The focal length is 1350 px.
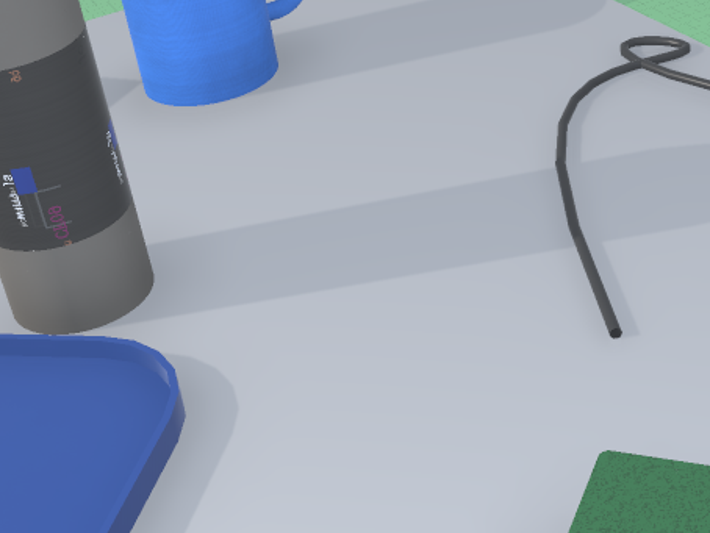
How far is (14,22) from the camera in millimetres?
477

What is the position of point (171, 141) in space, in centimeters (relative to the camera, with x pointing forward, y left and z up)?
(68.0, 9.2, 6.3)

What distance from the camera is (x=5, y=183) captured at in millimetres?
509

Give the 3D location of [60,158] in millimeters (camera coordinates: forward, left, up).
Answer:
(507, 110, 40)

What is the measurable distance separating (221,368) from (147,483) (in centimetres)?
6.9

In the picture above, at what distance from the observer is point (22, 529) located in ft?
1.46

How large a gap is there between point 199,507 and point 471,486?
8.9 cm

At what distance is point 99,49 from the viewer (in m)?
0.80

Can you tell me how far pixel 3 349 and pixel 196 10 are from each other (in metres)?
0.23

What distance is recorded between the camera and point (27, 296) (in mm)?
539

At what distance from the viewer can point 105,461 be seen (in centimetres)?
46.7

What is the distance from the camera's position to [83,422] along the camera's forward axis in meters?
0.49

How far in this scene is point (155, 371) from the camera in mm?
507

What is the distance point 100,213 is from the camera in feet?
1.73

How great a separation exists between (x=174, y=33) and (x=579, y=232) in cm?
25.7

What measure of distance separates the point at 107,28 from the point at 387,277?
359mm

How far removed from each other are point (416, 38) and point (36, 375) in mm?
321

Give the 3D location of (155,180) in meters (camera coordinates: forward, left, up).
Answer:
(0.647, 0.095, 0.041)
